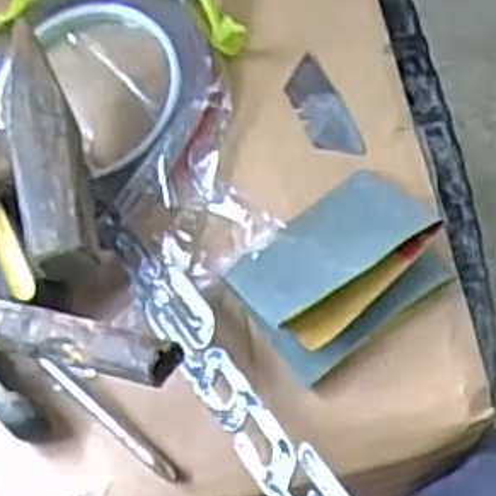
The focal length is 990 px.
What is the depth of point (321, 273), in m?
0.350
